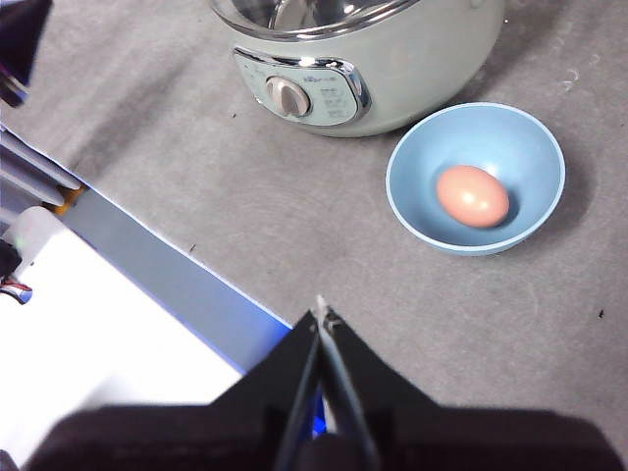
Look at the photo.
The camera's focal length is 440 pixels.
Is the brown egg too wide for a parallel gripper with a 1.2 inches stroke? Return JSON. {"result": true}
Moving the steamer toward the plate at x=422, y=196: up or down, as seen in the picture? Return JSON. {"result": "down"}
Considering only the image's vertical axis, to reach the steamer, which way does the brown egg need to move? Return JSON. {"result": "up"}
